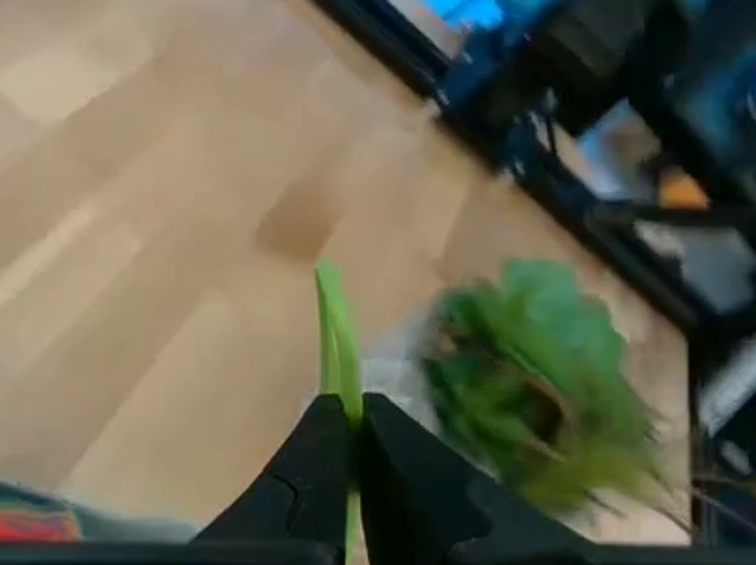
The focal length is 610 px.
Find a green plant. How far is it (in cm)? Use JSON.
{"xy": [540, 409], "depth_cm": 26.4}
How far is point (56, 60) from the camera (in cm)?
40.7
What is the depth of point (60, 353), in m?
0.322
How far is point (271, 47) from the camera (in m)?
0.538
